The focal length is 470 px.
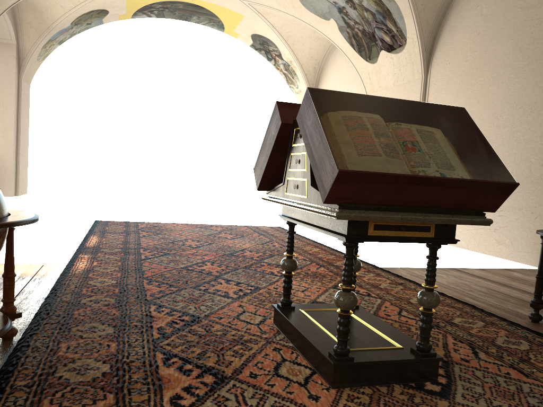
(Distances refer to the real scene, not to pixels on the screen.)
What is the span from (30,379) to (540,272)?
482cm

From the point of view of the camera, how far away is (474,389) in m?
3.18

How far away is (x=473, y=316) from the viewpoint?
16.4 feet

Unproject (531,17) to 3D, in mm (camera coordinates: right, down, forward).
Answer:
(5052, -3811, 9150)

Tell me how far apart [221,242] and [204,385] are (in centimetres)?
603

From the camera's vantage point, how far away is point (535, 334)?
452 cm

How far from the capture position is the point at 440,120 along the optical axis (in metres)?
3.26

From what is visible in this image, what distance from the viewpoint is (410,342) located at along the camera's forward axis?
11.5 feet

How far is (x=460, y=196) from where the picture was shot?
295 cm

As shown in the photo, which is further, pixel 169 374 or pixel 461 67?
pixel 461 67

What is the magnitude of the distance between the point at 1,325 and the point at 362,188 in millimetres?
2558

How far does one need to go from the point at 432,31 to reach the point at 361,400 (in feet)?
37.0

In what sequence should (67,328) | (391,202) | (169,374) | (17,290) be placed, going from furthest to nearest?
(17,290), (67,328), (169,374), (391,202)

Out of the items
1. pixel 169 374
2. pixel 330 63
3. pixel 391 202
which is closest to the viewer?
pixel 391 202

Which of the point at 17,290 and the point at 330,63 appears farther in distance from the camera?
the point at 330,63

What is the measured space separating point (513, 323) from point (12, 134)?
16.6m

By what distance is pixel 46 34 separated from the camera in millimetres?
16216

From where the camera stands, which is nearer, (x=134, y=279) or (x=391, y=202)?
(x=391, y=202)

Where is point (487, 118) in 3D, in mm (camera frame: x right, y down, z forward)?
(4667, -2030, 10155)

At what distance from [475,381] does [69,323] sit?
3.19 meters

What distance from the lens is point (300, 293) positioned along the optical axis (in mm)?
5480

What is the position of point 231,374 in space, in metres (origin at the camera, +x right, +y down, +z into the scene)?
(-0.26, 1.08, 3.14)

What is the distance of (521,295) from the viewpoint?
6291mm
